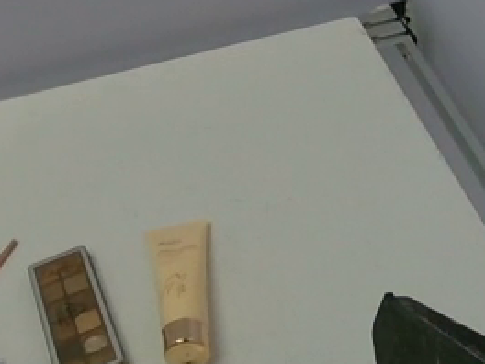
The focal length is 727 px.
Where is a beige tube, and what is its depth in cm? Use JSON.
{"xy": [180, 291], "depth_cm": 52.9}
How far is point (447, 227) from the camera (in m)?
0.554
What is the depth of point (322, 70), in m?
0.724
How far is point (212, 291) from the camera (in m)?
0.558
